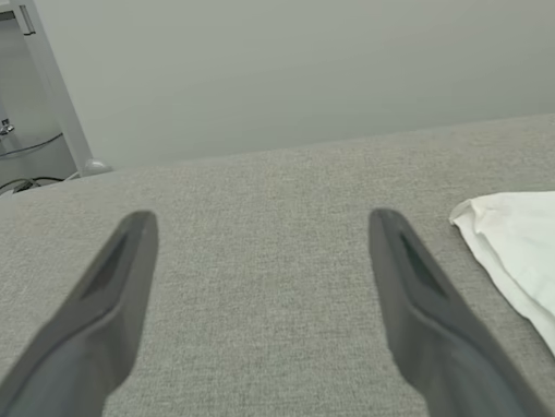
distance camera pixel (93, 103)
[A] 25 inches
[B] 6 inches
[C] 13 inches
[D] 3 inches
[A] 25 inches
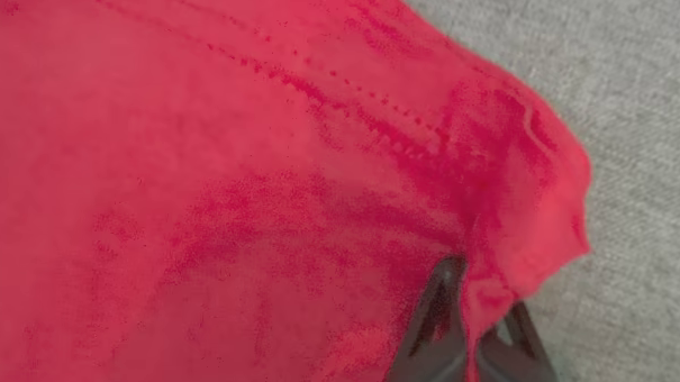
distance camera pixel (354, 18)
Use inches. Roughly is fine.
4 inches
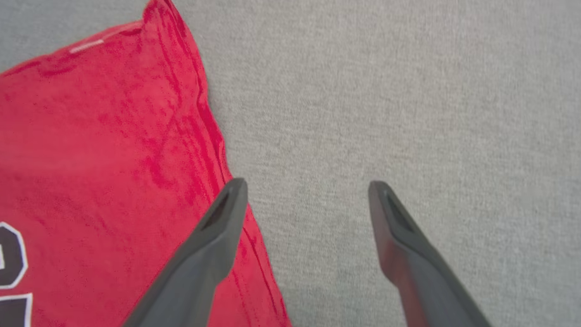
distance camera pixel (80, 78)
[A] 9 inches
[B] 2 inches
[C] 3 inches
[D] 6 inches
[A] 9 inches
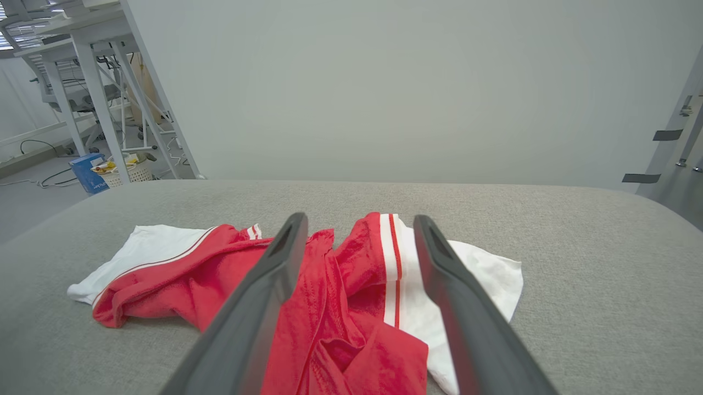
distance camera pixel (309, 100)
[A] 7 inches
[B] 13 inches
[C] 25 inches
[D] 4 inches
[C] 25 inches
